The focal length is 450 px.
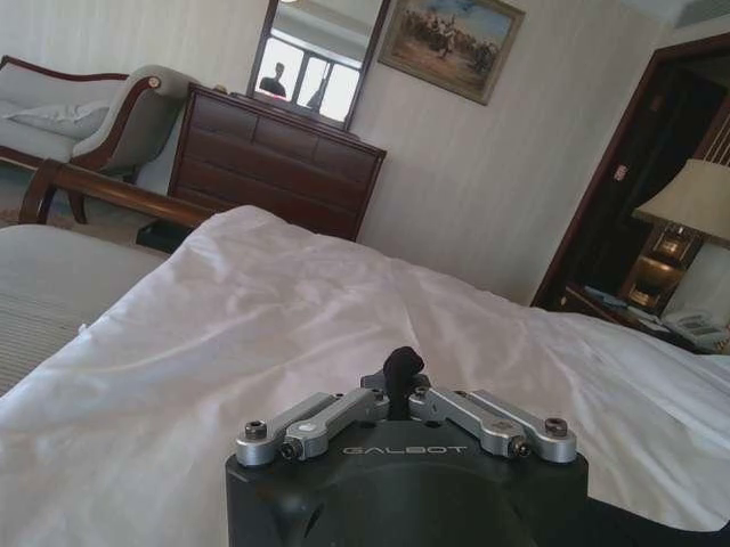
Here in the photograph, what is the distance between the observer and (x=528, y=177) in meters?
3.18

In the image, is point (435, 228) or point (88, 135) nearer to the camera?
point (88, 135)

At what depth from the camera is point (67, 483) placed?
31.2cm

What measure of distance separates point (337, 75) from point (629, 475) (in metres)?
2.79

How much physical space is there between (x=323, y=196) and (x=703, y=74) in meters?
2.49

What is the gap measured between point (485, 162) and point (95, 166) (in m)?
2.38

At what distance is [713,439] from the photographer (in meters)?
0.82

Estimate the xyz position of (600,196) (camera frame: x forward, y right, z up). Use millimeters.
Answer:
(3127, 1633, 590)

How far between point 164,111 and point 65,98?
0.66 m

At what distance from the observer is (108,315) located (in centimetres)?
53.5

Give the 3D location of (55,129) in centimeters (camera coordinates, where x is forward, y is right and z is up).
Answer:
(224.4, -156.8, 76.5)

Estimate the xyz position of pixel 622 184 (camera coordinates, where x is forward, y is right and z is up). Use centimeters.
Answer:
(308.8, 176.4, 67.1)

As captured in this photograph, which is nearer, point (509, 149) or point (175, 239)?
point (175, 239)

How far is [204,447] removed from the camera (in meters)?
0.39

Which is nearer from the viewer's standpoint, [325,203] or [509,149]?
[325,203]

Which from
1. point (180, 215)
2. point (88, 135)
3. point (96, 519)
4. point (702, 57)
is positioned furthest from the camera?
point (702, 57)

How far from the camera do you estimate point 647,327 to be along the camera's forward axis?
1810 millimetres

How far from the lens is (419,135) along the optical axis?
9.967ft

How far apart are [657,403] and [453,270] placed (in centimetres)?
244.1

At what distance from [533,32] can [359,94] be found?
3.907 feet

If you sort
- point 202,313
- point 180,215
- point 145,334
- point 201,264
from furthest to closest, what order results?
point 180,215
point 201,264
point 202,313
point 145,334

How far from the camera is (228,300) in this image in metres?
0.67

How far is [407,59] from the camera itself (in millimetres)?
2868
